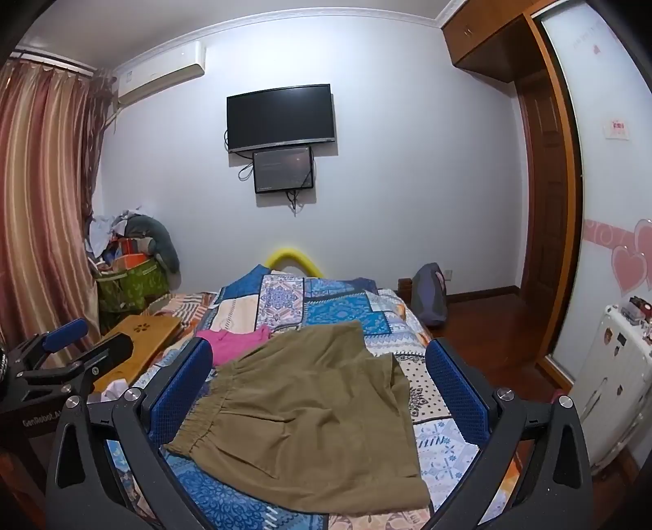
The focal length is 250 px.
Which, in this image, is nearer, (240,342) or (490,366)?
(240,342)

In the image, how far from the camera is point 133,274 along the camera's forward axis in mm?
1373

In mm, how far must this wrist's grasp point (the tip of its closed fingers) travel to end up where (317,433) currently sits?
269

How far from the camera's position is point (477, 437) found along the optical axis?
6.2 centimetres

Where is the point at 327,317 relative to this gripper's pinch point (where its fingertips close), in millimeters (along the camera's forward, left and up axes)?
(674, -26, -116)

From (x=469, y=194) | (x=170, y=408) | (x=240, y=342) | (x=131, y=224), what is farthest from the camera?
(x=469, y=194)

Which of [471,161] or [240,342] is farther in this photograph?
[471,161]

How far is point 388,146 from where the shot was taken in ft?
5.181

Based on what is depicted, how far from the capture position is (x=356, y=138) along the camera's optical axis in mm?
1559

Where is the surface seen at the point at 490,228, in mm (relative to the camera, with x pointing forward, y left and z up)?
(1757, -1455, 354)

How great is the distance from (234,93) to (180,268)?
4.635 ft

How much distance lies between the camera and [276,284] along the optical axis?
998mm

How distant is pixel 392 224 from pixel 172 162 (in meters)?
1.723

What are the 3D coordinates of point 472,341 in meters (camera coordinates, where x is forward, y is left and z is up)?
(1.383, -1.007, -0.469)

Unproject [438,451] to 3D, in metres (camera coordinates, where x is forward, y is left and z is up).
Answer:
(0.294, -0.195, -0.296)

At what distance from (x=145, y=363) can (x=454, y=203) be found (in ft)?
6.921

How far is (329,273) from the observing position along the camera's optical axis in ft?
6.032

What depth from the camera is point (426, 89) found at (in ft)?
4.717

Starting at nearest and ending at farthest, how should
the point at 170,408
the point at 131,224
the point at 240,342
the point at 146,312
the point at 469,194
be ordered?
the point at 170,408 < the point at 240,342 < the point at 146,312 < the point at 131,224 < the point at 469,194

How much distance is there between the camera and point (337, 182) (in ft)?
5.412

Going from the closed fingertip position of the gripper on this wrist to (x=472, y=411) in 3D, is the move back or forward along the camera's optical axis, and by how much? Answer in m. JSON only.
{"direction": "back", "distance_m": 0.060}

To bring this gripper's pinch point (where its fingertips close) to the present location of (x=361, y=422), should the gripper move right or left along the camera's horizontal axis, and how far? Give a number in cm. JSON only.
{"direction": "right", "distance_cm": 7.0}

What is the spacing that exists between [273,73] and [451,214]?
1.713 m

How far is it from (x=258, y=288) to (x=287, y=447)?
2.434 feet

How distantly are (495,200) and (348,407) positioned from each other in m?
2.111

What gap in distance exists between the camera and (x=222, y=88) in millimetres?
1416

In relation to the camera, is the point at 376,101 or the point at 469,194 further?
the point at 469,194
